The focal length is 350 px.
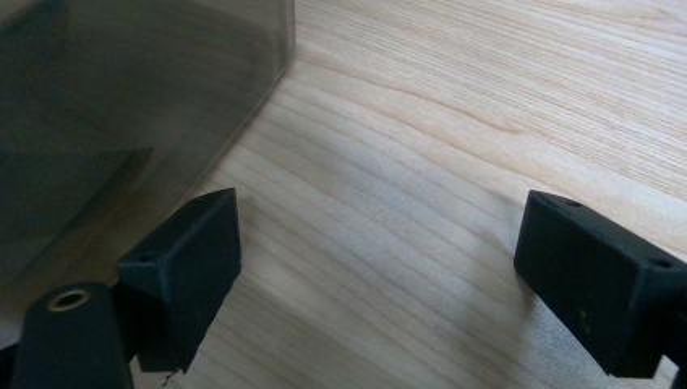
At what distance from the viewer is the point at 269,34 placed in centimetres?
11.6

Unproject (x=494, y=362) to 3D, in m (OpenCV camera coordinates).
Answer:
(0.039, 0.043, 0.089)

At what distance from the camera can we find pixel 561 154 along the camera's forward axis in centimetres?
11.8

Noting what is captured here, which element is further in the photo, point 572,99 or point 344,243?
point 572,99

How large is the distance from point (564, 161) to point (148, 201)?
0.128 meters

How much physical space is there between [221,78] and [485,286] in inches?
3.79

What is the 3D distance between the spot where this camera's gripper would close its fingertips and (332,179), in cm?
1.7

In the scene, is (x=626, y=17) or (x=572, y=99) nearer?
(x=572, y=99)

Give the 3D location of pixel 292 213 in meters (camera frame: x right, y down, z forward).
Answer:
(-0.016, 0.006, 0.109)

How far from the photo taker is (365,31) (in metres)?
0.148

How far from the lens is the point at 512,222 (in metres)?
0.107

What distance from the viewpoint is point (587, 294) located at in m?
0.068

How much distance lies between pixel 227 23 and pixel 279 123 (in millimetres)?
37

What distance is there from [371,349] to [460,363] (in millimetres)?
23

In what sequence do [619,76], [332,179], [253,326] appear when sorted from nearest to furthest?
[253,326]
[332,179]
[619,76]

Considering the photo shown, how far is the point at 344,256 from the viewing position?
0.102 metres

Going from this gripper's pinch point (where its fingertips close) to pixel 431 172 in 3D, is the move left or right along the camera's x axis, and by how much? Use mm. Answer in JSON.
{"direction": "right", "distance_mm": 20}

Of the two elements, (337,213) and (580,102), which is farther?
(580,102)

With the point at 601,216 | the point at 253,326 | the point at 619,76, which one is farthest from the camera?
the point at 619,76

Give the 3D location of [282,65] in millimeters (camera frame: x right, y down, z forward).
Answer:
(-23, -48, 132)

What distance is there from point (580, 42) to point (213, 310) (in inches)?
6.61

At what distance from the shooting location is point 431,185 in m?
0.113

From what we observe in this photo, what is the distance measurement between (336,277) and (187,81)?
0.067 meters

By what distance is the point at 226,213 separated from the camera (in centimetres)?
8.3

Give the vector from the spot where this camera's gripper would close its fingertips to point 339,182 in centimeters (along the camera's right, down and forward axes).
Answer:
(-1.0, -1.0, 0.1)

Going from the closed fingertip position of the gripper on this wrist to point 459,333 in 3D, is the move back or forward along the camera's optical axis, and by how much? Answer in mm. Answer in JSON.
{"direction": "back", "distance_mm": 20}

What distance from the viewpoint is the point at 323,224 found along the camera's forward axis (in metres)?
0.107
